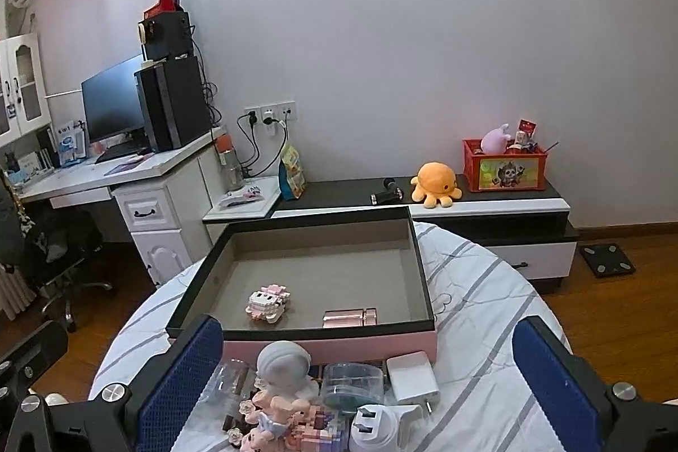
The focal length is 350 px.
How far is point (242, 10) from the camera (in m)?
1.263
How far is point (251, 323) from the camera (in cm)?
39.1
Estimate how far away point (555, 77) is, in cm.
127.8
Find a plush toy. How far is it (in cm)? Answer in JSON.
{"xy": [435, 181], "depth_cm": 126.1}
